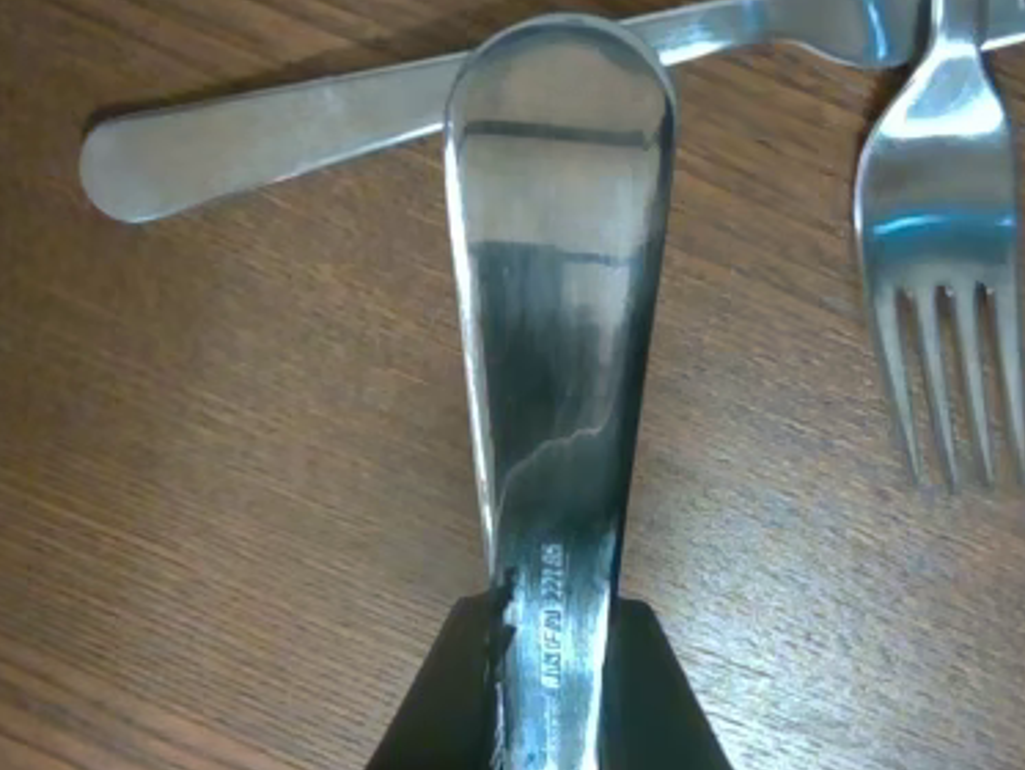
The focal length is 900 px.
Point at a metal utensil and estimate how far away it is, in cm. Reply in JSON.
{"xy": [935, 185], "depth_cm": 14.9}
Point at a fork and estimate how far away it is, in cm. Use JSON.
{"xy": [179, 155], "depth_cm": 16.0}
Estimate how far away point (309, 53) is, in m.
0.153
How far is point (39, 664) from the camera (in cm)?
19.8
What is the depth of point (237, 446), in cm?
17.7
